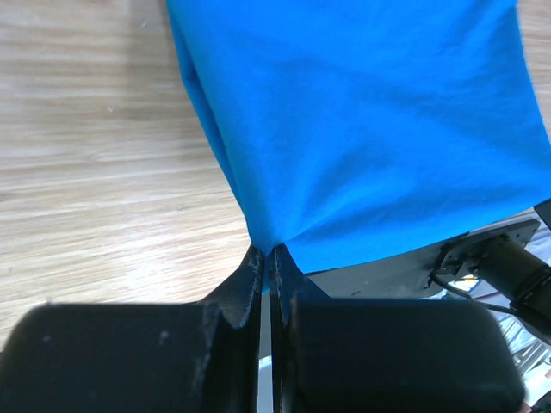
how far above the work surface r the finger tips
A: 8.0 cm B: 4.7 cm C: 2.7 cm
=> A
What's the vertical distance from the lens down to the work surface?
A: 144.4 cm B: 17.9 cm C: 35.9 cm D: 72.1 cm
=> B
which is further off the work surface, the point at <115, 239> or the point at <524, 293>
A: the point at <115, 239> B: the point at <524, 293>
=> B
